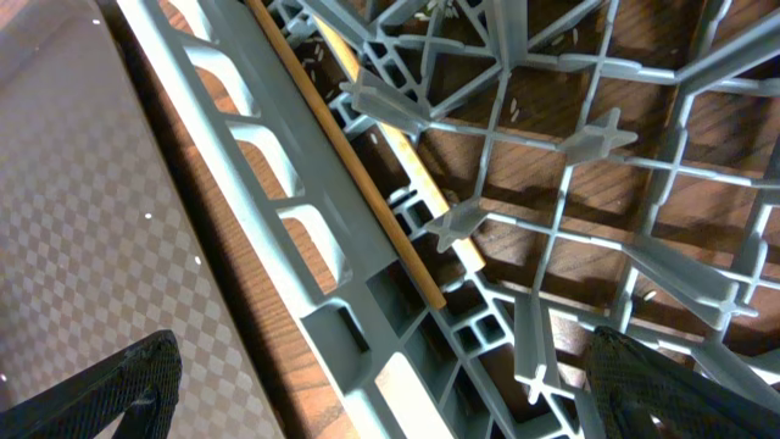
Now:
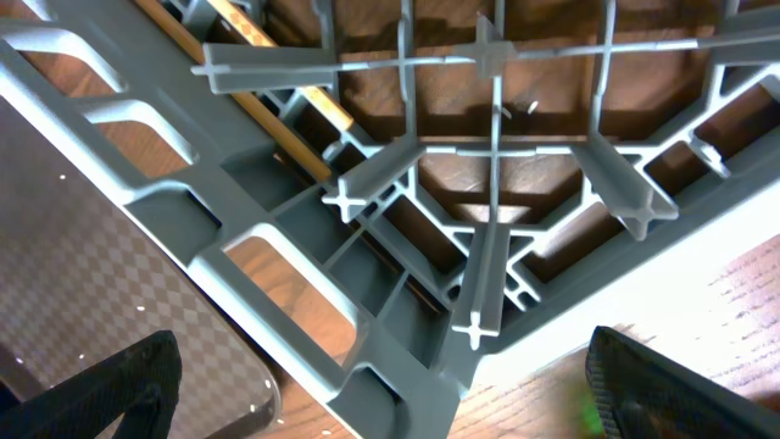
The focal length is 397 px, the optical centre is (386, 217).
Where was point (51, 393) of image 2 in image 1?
on the gripper
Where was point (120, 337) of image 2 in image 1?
hidden
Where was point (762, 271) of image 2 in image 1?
out of view
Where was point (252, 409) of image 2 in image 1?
out of view
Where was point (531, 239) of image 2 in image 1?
hidden
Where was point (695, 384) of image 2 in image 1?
on the gripper
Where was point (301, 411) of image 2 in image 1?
out of view
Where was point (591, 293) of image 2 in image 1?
out of view
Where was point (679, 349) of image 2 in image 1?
out of view
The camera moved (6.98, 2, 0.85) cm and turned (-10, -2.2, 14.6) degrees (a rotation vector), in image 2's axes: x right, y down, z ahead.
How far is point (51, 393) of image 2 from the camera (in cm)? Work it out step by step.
In image 1: it moves with the camera, so can't triangulate
Depth ≈ 6.2 cm
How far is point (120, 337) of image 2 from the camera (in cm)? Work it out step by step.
In image 1: hidden, so can't triangulate
Depth ≈ 32.5 cm
